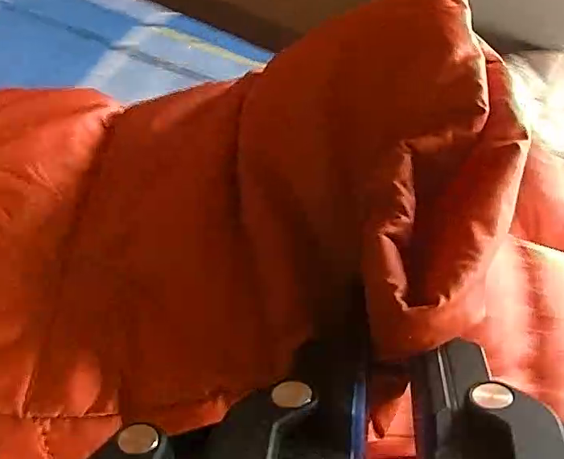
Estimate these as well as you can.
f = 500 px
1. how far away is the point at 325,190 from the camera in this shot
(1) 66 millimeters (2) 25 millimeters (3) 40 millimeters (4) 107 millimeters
4
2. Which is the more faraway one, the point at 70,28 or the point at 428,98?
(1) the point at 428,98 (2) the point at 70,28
2
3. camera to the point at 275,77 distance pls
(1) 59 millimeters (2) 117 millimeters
2
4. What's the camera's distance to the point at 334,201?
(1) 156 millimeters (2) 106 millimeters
2
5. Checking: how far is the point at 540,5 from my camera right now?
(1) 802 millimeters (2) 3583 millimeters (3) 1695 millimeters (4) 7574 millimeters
1
